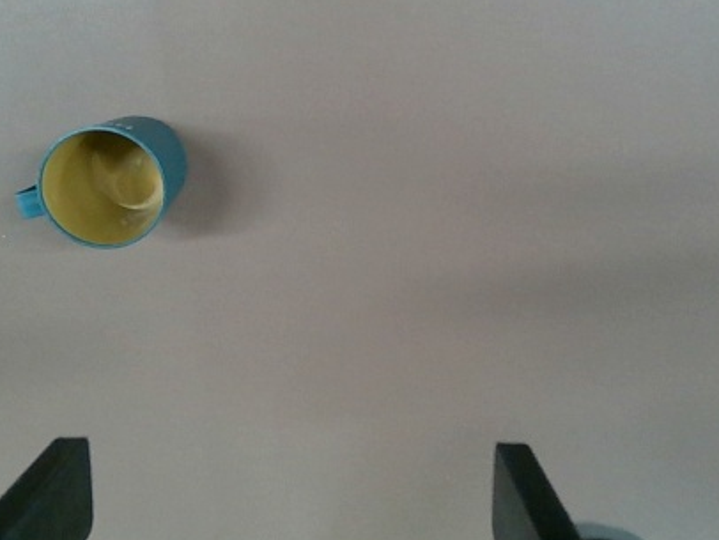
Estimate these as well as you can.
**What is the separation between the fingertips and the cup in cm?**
41.1 centimeters

